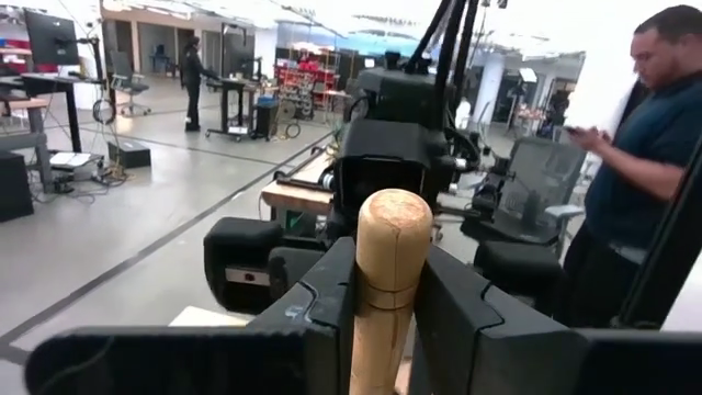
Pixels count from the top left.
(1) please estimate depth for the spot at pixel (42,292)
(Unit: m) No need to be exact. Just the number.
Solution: 2.02
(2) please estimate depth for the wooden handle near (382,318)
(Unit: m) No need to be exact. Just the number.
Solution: 0.09
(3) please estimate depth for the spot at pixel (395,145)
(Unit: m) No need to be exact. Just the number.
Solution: 0.20
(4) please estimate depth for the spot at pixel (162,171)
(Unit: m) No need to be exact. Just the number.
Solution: 4.10
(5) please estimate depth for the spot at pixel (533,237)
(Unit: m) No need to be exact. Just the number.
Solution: 2.22
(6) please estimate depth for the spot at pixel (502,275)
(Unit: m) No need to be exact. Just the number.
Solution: 0.18
